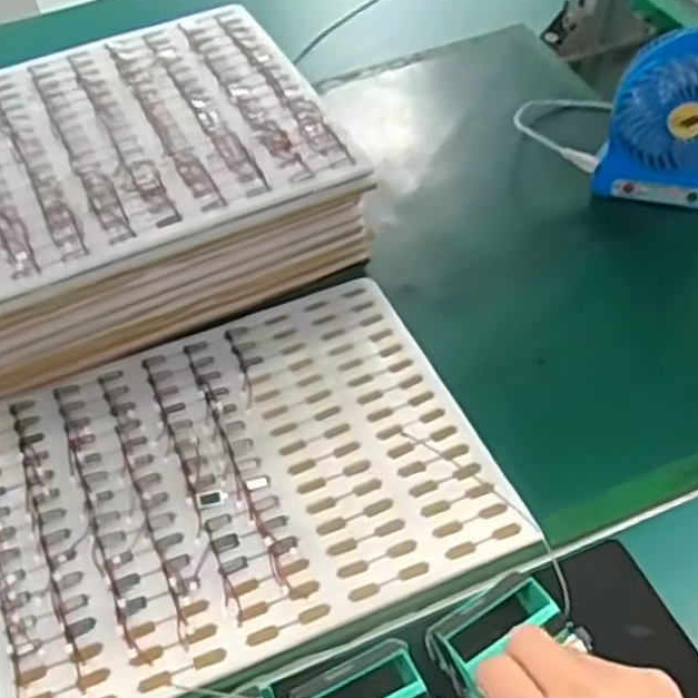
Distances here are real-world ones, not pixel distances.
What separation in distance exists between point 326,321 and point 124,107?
211 millimetres

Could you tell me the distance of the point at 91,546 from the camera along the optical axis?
0.481 meters

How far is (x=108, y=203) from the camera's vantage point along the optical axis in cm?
53.3

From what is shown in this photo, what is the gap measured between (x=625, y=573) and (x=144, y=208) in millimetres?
374

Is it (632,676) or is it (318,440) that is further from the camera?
(318,440)

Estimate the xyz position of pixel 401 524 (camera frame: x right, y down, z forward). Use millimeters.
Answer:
(31, 106, 492)

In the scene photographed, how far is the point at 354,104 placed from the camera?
30.56 inches

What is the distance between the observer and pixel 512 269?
64.4 centimetres

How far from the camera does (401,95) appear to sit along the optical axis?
781 millimetres

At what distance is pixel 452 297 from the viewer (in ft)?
2.056

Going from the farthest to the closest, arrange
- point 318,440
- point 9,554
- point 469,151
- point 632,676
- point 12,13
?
point 12,13 > point 469,151 > point 318,440 > point 9,554 > point 632,676

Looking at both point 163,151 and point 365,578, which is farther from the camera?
point 163,151

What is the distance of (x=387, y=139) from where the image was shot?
2.447 feet

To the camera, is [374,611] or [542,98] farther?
[542,98]

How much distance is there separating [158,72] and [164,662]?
42.3 centimetres

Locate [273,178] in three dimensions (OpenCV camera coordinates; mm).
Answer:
(-51, -112, 549)

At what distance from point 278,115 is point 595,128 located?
0.954 feet

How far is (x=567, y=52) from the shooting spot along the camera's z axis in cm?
82.9

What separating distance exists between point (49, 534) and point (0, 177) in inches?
9.47

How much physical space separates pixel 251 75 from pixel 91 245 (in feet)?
0.647

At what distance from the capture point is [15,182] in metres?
0.546

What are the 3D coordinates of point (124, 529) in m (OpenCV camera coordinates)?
(-0.138, 0.110, 0.489)

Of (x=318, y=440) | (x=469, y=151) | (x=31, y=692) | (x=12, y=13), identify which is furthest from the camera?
(x=12, y=13)
